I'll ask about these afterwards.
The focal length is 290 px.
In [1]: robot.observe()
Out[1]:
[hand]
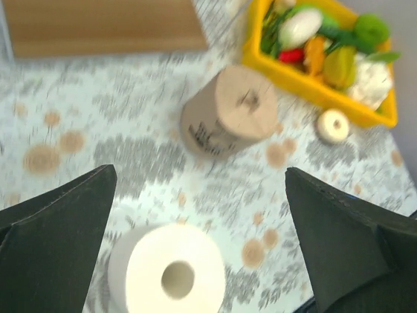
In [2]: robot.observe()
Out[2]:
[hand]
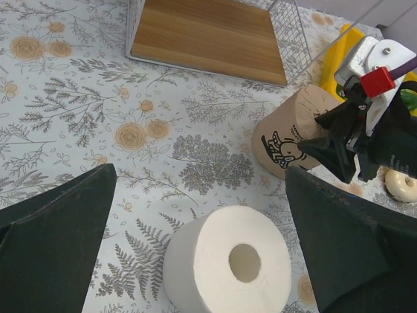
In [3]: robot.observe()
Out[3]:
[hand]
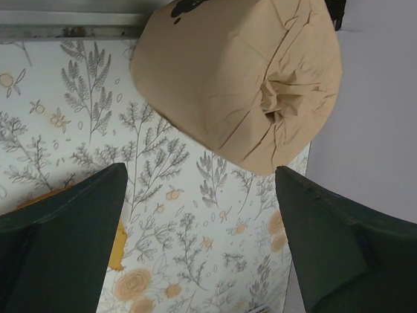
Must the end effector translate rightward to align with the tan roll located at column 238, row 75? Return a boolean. true
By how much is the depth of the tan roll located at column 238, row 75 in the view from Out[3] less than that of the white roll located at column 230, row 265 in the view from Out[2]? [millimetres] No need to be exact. 136 mm
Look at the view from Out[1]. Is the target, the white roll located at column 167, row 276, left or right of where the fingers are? left
